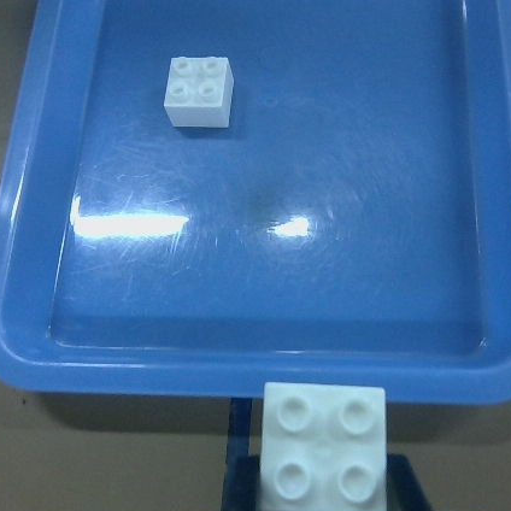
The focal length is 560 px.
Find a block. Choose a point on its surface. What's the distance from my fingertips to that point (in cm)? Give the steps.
Where the fingertips would meet: at (320, 495), depth ≈ 16.0 cm
Block: at (322, 454), depth ≈ 14.1 cm
Forward = object depth − fingertip depth = 14.1 − 16.0 = -1.9 cm
Right of the fingertips ≈ -0.1 cm
Down from the fingertips ≈ -1.7 cm
Distance = √(forward² + right² + down²) = √((-1.9)² + (-0.1)² + (-1.7)²) = 2.6 cm
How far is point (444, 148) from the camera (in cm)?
29.5
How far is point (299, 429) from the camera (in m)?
0.141
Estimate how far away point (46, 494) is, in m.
0.261
